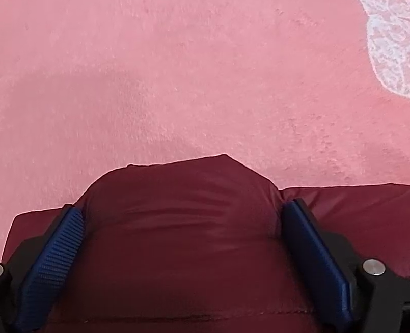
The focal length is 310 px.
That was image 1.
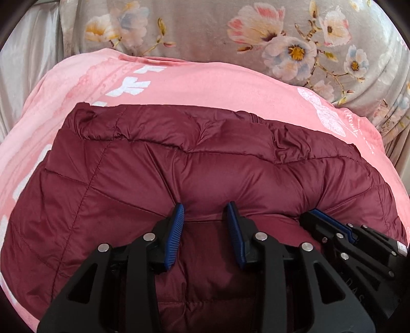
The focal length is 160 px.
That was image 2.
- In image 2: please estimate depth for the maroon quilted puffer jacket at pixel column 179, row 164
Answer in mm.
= 137
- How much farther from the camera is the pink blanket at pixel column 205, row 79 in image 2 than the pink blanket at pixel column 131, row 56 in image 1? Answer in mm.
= 175
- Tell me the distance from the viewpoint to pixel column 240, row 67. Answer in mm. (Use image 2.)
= 473
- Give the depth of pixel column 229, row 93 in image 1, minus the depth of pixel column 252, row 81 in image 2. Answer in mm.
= -206
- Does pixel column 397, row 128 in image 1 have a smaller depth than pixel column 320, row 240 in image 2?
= No
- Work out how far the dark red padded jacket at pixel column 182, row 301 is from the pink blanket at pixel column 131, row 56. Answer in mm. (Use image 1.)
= 176
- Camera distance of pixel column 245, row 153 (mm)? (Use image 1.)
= 175
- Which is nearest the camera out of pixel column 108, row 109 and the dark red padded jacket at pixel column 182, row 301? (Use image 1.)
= dark red padded jacket at pixel column 182, row 301
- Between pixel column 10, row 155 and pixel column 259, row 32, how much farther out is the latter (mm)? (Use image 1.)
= 62
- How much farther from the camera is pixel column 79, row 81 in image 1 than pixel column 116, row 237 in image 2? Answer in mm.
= 107
